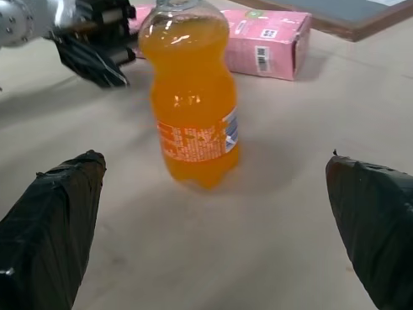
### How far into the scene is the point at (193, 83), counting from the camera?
8.0in

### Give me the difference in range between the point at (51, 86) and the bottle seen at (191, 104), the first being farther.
7.0in

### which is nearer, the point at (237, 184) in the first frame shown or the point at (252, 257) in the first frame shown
The point at (252, 257) in the first frame shown

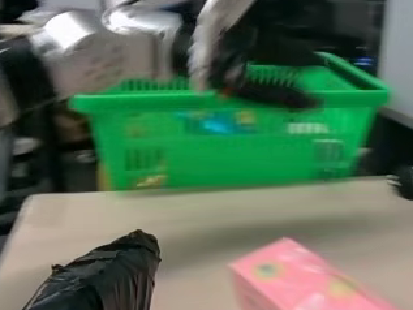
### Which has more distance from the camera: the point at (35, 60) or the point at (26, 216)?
The point at (26, 216)

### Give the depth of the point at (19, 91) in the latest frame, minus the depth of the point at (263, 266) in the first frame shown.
7.4in

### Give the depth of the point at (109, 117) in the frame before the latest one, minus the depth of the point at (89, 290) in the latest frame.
9.9in

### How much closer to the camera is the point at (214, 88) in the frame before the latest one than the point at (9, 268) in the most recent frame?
9.9in

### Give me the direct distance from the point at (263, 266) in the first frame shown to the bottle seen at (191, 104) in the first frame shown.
4.2in

